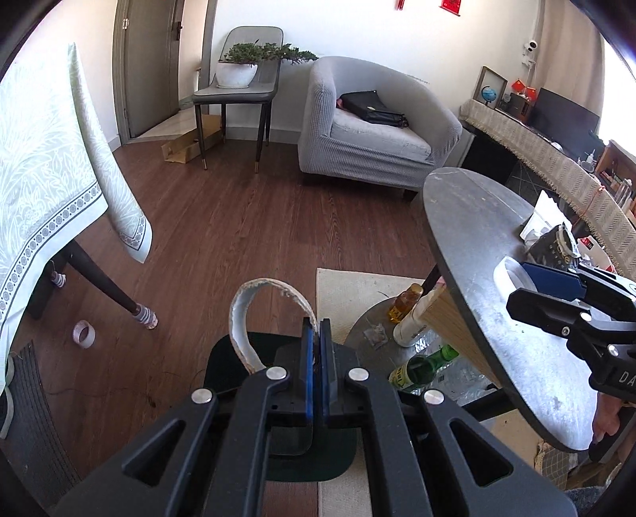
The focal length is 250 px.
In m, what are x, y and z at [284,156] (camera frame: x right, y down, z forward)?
(-0.194, -0.650, 1.383)

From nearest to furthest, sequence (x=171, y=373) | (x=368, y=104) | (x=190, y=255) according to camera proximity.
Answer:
(x=171, y=373), (x=190, y=255), (x=368, y=104)

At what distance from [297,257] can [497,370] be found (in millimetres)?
768

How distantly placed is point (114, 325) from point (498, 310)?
0.884m

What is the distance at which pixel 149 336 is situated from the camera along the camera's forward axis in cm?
56.7

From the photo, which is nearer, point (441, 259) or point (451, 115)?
point (441, 259)

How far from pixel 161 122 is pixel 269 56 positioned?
62.17 inches

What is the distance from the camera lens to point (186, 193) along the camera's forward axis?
1.014 metres

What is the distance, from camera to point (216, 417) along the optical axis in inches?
2.46

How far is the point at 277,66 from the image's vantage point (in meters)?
1.031

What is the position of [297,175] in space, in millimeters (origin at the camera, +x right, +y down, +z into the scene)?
(-96, -472, 1245)

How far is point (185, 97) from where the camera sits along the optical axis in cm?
203.6

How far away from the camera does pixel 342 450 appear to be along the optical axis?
28.6cm

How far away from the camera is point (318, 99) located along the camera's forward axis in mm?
781

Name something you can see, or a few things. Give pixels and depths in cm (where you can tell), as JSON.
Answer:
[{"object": "tape ring", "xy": [84, 333]}, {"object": "cup", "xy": [509, 275]}, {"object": "green bottle", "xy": [421, 366], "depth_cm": 39.3}, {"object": "wooden floor", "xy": [239, 223], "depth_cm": 93.1}, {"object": "amber bottle", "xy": [406, 302], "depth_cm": 52.9}, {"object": "empty tape roll", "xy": [254, 318], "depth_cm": 67.9}]

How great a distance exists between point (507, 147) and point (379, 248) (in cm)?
99.3

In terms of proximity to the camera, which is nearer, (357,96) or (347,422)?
(347,422)

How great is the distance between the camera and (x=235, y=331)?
12.2cm
